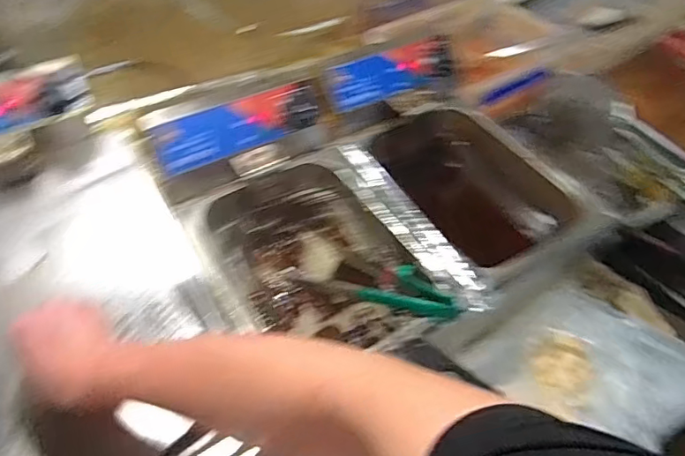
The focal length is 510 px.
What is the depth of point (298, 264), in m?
0.71
